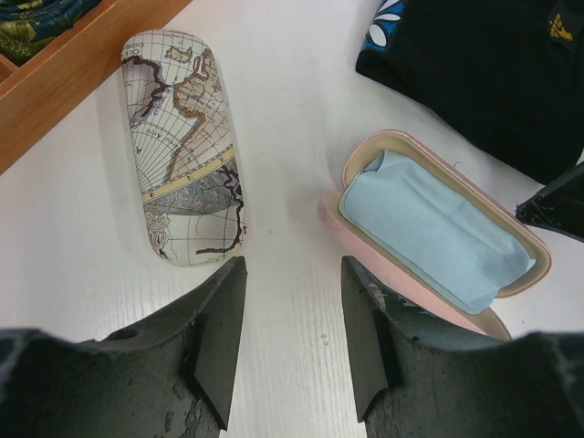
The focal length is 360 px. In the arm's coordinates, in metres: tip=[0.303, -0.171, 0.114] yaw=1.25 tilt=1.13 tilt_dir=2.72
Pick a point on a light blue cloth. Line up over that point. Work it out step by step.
Light blue cloth: at (434, 232)
Where the gripper would land: (262, 280)
Gap right in the image ≈ 0.109 m
Gap up in the image ≈ 0.030 m
Image right, in the arm's axes = (cos(yaw), sin(yaw)) = (cos(1.25), sin(1.25)) = (0.315, 0.949)
Image up, in the arm's axes = (-sin(yaw), cos(yaw)) = (-0.949, 0.315)
Move = gap right × image right + gap up × image up = 0.109 × (0.315, 0.949) + 0.030 × (-0.949, 0.315) = (0.006, 0.113) m
Target = tip + move = (0.303, -0.171) + (0.006, 0.113) = (0.309, -0.058) m
Distance to move = √(0.006² + 0.113²) = 0.113 m
Lined up before moving (within 0.02 m)? 0.113 ≥ 0.02, so no
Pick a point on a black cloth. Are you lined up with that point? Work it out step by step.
Black cloth: at (495, 66)
Where the gripper would land: (262, 280)
Gap right in the image ≈ 0.191 m
Gap up in the image ≈ 0.178 m
Image right, in the arm's axes = (cos(yaw), sin(yaw)) = (cos(1.25), sin(1.25)) = (0.315, 0.949)
Image up, in the arm's axes = (-sin(yaw), cos(yaw)) = (-0.949, 0.315)
Move = gap right × image right + gap up × image up = 0.191 × (0.315, 0.949) + 0.178 × (-0.949, 0.315) = (-0.109, 0.237) m
Target = tip + move = (0.303, -0.171) + (-0.109, 0.237) = (0.194, 0.066) m
Distance to move = √((-0.109)² + 0.237²) = 0.261 m
Lined up (within 0.02 m)? 0.261 ≥ 0.02, so no
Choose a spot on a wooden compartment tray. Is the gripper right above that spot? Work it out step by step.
Wooden compartment tray: at (41, 90)
Where the gripper would land: (262, 280)
Gap right in the image ≈ -0.135 m
Gap up in the image ≈ 0.106 m
Image right, in the arm's axes = (cos(yaw), sin(yaw)) = (cos(1.25), sin(1.25)) = (0.315, 0.949)
Image up, in the arm's axes = (-sin(yaw), cos(yaw)) = (-0.949, 0.315)
Move = gap right × image right + gap up × image up = -0.135 × (0.315, 0.949) + 0.106 × (-0.949, 0.315) = (-0.143, -0.095) m
Target = tip + move = (0.303, -0.171) + (-0.143, -0.095) = (0.160, -0.266) m
Distance to move = √((-0.143)² + (-0.095)²) = 0.172 m
Lined up (within 0.02 m)? 0.172 ≥ 0.02, so no
